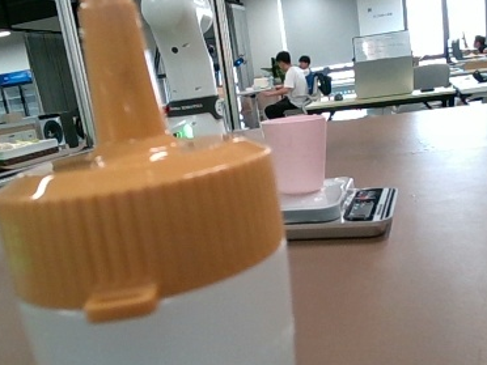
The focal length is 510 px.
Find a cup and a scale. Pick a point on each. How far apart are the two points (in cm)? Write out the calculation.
Cup: at (295, 139), depth ≈ 55.1 cm
Scale: at (342, 211), depth ≈ 54.9 cm
Difference in the image plane ≈ 9.3 cm
Depth difference = 55.1 - 54.9 = 0.2 cm
Total distance = √(difference in the image plane² + depth difference²) = √(9.3² + 0.2²) = 9.3 cm
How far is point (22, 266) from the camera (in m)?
0.09
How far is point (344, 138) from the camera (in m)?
1.28
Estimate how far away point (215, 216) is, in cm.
8.3
